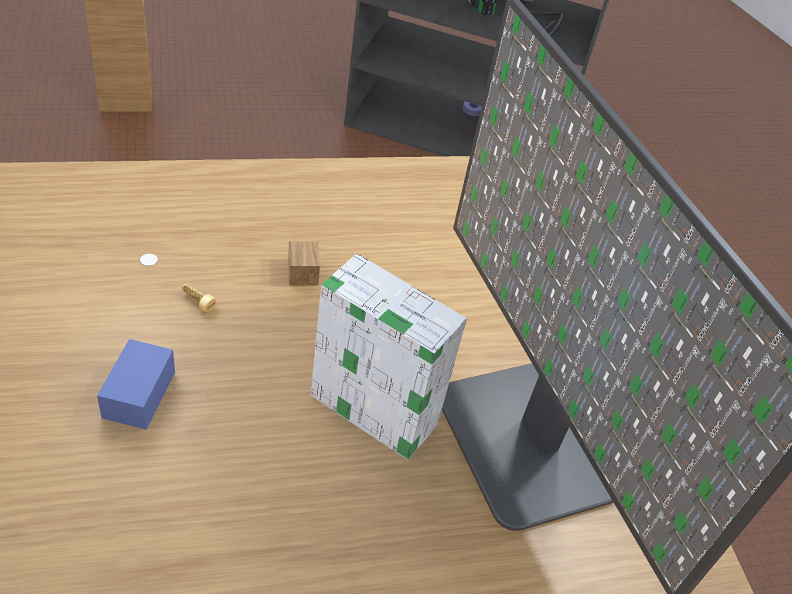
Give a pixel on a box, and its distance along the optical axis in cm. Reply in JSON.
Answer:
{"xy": [384, 354], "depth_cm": 99.3}

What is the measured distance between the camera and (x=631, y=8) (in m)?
3.534

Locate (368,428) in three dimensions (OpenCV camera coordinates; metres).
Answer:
(-0.034, 0.162, 1.098)

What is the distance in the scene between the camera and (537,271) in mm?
1008

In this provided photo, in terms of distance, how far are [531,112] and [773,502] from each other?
142.7cm

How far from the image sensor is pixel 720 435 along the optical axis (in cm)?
76.0

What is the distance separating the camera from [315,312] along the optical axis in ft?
4.049

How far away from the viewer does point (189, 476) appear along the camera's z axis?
3.395 ft

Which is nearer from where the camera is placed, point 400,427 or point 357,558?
point 357,558

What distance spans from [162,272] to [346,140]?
1.545m

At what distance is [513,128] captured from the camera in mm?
1001

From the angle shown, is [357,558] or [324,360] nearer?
[357,558]

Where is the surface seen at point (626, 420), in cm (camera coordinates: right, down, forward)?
(23.1, 12.3, 89.1)

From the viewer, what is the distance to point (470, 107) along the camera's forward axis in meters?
2.871

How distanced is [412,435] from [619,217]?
370 mm

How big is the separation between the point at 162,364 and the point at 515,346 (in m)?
0.475

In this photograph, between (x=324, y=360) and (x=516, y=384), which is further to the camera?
(x=516, y=384)

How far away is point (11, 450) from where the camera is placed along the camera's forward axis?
1.029 meters
